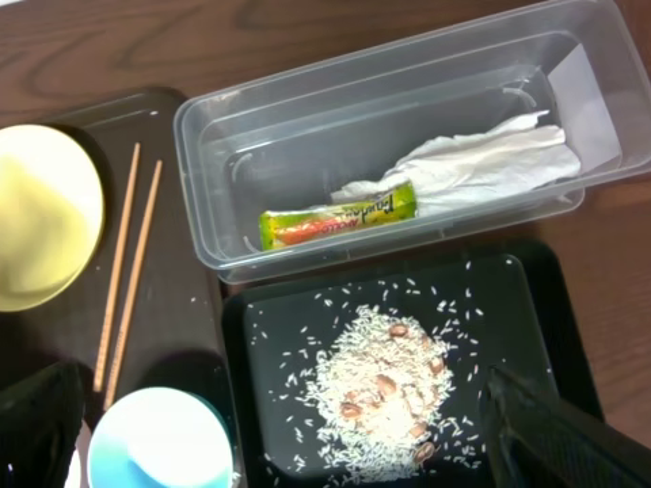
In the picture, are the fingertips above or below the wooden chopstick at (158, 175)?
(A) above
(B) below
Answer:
B
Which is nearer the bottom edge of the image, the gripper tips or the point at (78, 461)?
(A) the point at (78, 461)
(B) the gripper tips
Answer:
A
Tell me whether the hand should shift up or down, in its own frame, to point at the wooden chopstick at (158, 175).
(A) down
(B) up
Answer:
A
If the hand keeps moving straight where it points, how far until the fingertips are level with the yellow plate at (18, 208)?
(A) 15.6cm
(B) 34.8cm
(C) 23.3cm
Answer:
B
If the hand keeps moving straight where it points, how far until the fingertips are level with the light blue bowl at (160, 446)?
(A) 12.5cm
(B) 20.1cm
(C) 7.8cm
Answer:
B
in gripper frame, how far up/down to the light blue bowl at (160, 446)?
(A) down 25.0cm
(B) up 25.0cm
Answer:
A
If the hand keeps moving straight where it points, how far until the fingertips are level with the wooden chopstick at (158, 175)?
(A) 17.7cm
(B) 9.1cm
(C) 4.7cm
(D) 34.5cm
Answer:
D
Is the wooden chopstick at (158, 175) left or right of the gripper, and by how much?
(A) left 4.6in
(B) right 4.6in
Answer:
A
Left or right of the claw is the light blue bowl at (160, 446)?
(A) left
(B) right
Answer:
A
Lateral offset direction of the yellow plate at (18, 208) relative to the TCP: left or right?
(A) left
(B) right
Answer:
A
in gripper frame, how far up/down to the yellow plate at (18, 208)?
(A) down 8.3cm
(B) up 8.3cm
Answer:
A
